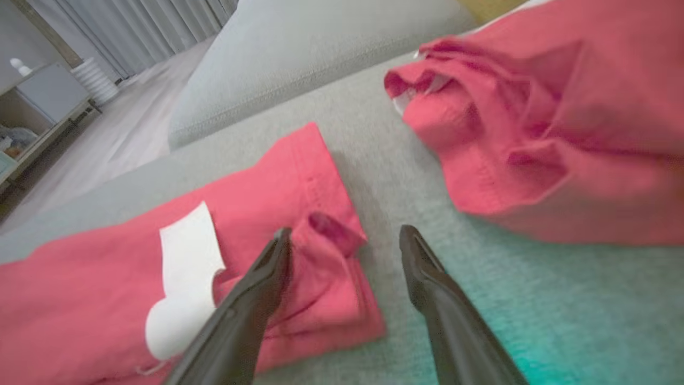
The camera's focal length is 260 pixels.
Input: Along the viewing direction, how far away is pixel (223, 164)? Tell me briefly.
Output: Approximately 19.9 centimetres.
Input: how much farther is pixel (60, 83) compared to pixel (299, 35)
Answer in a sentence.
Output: My estimate is 152.2 centimetres.
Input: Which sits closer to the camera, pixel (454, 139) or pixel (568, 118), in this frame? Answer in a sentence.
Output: Pixel (568, 118) is closer to the camera.
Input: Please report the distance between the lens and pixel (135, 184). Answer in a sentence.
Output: It's about 23.4 centimetres away.
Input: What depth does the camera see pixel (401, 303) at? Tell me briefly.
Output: Depth: 9.2 centimetres.
